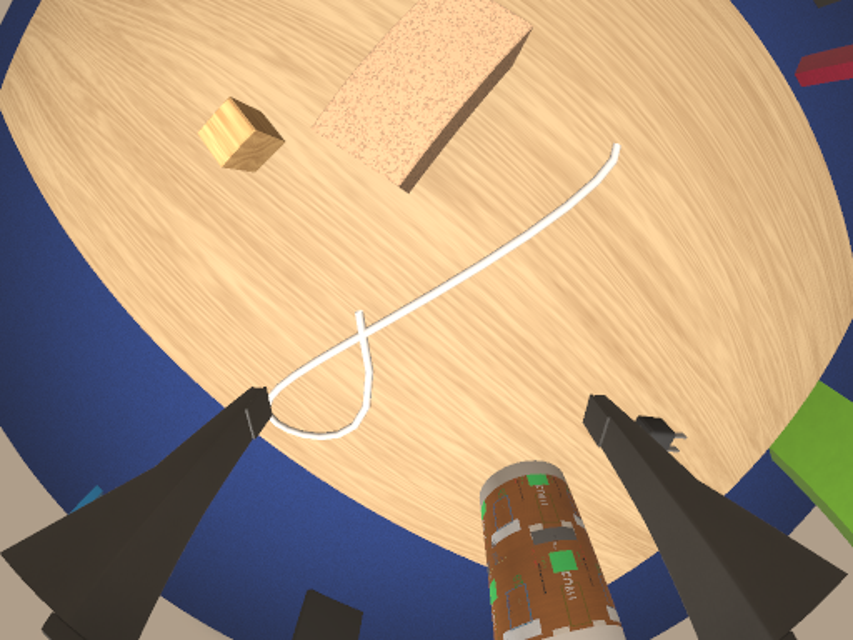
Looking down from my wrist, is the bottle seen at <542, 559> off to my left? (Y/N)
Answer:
N
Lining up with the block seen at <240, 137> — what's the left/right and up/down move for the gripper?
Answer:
9.1 cm left, then 10.4 cm up
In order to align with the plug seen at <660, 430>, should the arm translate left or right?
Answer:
right
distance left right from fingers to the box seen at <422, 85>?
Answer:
0.3 cm left
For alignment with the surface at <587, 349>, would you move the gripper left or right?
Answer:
right
